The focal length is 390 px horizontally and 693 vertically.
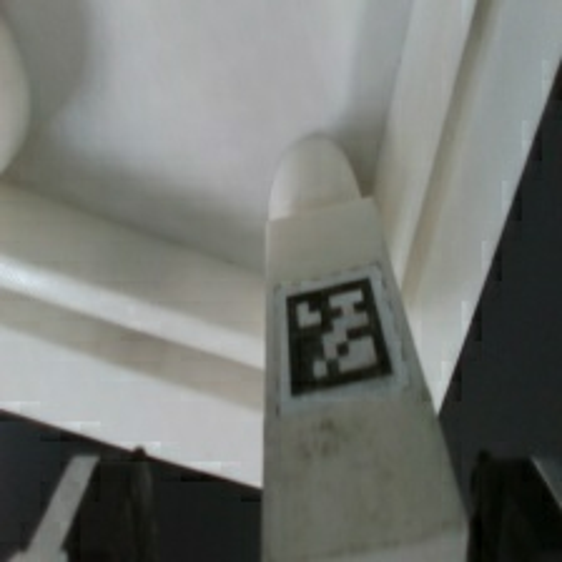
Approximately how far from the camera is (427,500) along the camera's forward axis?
63 mm

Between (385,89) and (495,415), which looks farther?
(495,415)

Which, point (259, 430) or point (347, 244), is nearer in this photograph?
point (347, 244)

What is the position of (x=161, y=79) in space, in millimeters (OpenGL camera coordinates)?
(-41, 37, -132)

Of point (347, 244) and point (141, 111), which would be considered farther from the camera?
point (141, 111)

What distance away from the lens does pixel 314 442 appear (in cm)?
7.1

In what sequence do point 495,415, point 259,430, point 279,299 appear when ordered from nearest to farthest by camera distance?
point 279,299 < point 259,430 < point 495,415

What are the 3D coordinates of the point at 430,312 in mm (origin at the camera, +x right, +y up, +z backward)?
(47, -7, -130)

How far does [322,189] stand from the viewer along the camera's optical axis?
0.127m

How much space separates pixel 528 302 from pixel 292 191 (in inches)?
4.19

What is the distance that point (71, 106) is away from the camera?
133 mm

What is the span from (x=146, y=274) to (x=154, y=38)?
0.045 metres

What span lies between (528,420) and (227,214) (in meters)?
0.147

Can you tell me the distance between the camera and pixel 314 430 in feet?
0.239

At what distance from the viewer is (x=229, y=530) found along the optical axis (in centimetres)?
19.5

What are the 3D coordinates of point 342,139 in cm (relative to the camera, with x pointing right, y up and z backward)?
(2.0, 2.7, -14.0)

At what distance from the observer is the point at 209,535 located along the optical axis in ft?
0.641

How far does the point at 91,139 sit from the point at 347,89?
0.088 meters

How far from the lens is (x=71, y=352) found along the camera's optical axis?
13.0 centimetres

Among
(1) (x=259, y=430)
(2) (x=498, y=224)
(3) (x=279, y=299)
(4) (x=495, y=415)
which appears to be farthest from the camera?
(4) (x=495, y=415)

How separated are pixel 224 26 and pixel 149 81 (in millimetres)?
27

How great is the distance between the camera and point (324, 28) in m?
0.129

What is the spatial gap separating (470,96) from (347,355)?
62 mm
